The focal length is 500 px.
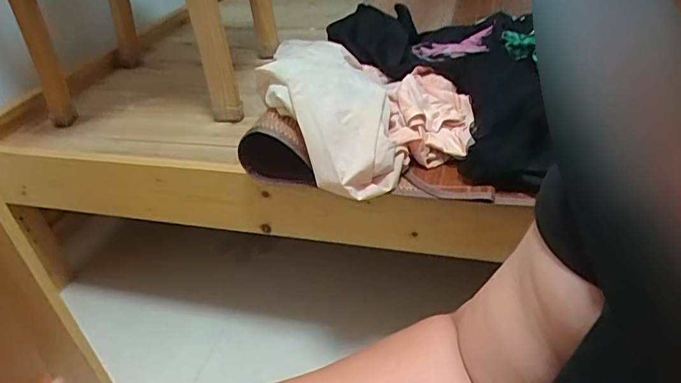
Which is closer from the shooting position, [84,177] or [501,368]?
[501,368]

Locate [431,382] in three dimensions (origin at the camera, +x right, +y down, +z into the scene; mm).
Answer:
(60, 126, 328)

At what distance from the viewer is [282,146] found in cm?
74.4

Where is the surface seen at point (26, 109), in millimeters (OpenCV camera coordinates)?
(-658, -171, 1039)

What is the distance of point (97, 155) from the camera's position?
92.9 centimetres

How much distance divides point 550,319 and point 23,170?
100.7 centimetres

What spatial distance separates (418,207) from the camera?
74.1cm

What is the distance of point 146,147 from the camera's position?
991 mm

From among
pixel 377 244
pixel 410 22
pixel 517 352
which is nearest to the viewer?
pixel 517 352

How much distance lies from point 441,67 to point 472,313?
65.4cm

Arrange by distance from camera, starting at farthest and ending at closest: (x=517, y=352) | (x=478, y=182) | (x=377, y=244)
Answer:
1. (x=377, y=244)
2. (x=478, y=182)
3. (x=517, y=352)

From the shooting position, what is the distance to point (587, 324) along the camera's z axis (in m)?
0.259

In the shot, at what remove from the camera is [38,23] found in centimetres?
101.0

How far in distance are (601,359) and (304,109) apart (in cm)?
55.4

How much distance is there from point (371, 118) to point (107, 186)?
542 mm

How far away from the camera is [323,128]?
71.0 centimetres

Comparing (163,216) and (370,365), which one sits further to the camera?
(163,216)

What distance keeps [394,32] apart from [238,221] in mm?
543

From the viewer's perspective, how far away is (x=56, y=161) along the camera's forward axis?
3.075ft

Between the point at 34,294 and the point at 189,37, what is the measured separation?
909mm

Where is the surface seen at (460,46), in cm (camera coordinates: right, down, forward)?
(23.9, -28.8, 98.7)

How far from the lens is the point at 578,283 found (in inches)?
10.28

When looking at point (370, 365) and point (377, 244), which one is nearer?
point (370, 365)
